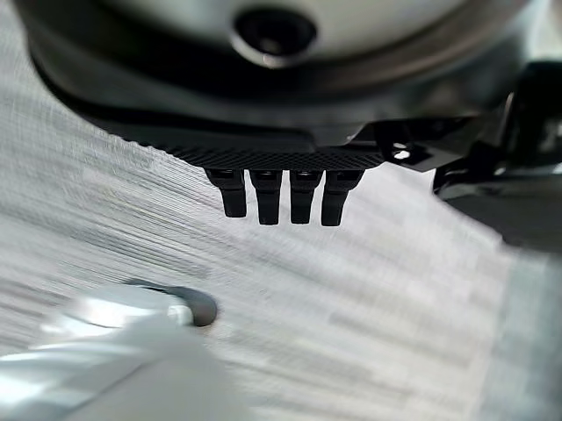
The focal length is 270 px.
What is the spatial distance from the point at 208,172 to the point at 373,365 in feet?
2.53

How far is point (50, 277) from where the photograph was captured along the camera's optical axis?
46.3 cm

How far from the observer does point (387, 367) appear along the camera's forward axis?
0.73m

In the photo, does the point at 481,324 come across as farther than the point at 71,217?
Yes

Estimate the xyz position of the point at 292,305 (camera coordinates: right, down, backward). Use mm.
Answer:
(-2, 197, -617)

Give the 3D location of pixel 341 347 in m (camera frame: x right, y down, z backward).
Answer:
(0.120, 0.322, -0.674)

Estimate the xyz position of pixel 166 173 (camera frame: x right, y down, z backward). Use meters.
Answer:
(-0.246, -0.092, -0.514)

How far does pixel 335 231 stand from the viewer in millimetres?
645

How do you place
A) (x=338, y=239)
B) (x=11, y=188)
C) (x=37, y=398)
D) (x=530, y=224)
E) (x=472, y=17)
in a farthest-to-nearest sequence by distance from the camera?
(x=338, y=239) → (x=11, y=188) → (x=37, y=398) → (x=530, y=224) → (x=472, y=17)

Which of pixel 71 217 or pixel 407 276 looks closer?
pixel 71 217

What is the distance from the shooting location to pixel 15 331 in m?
0.45

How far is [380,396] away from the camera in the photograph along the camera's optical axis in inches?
28.70

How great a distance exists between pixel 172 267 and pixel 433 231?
2.237 feet

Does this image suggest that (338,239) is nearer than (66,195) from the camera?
No

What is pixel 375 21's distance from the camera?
4.3cm

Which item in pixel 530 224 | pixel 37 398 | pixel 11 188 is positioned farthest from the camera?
pixel 11 188

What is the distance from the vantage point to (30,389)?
0.622ft

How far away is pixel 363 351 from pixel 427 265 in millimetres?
299

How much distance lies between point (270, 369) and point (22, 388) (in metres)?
0.50

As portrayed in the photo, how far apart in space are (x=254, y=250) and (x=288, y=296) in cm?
13.7

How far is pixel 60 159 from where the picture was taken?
46.2 centimetres

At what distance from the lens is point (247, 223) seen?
0.57 m

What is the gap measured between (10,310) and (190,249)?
304 millimetres
